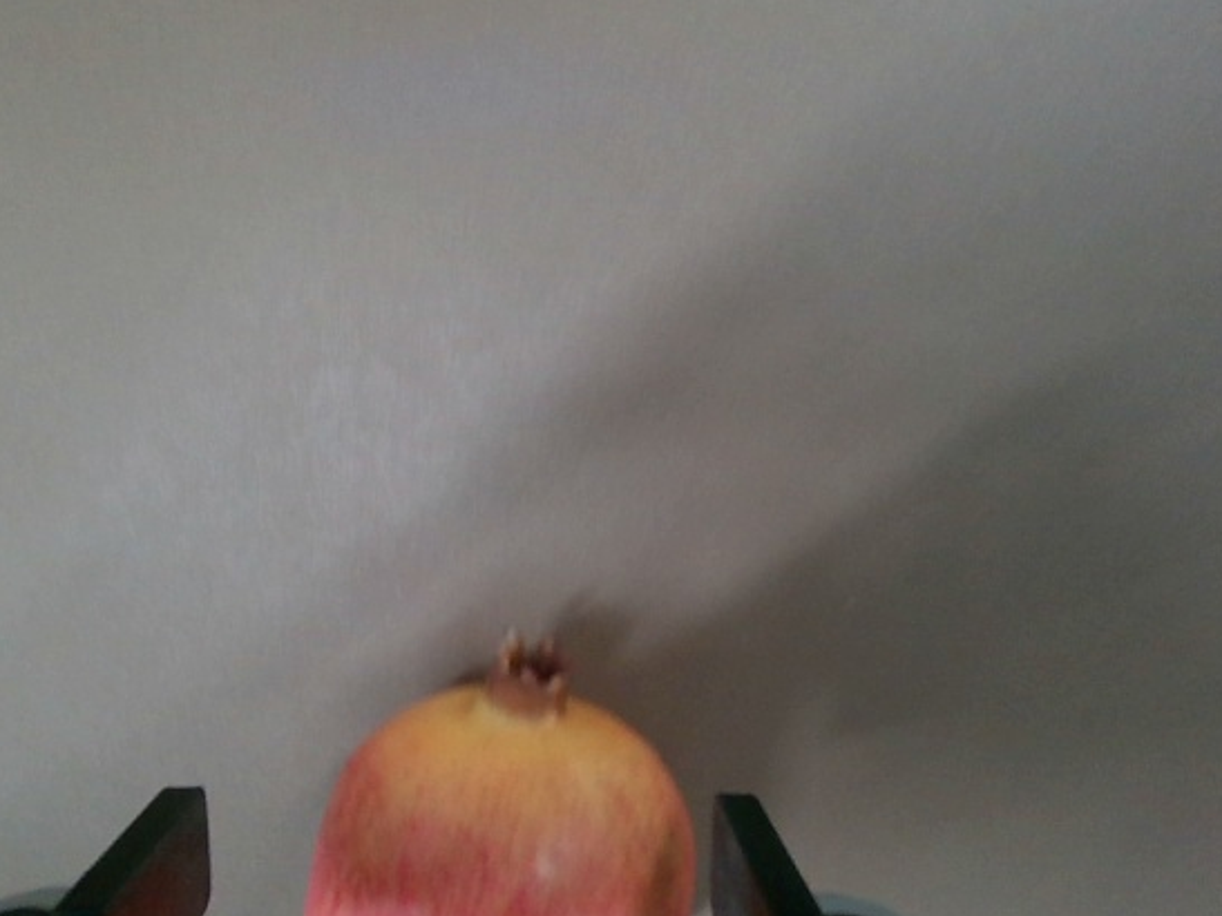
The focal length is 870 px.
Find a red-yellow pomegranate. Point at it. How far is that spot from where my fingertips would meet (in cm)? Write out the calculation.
Where the fingertips would meet: pixel (467, 814), depth ≈ 16.4 cm
Red-yellow pomegranate: pixel (501, 881), depth ≈ 13.7 cm
Ahead = object depth - fingertip depth = 13.7 - 16.4 = -2.7 cm
Right of the fingertips ≈ 0.7 cm
Down from the fingertips ≈ 0.1 cm
Distance = √(ahead² + right² + down²) = √((-2.7)² + 0.7² + 0.1²) = 2.8 cm
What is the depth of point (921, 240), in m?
0.18
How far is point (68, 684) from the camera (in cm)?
21.7
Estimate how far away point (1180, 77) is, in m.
0.17
